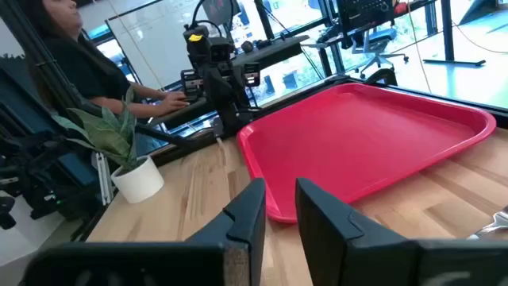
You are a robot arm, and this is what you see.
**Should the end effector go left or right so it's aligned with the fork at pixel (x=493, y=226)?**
The fork at pixel (x=493, y=226)? right.

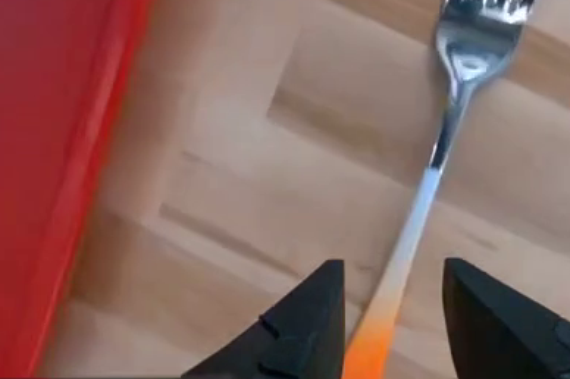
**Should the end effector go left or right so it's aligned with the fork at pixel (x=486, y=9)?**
The fork at pixel (x=486, y=9)? right.

